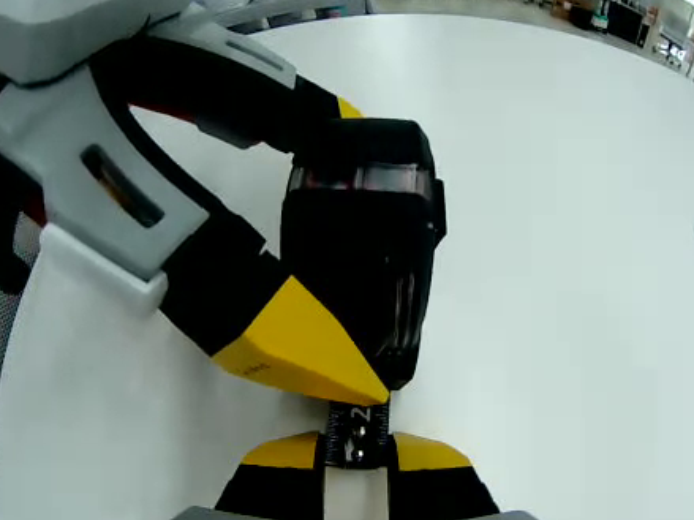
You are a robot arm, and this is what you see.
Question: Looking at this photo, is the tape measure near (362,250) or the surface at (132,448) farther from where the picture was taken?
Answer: surface at (132,448)

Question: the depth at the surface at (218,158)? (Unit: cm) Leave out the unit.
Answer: 23.9

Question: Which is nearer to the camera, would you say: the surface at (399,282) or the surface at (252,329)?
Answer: surface at (252,329)

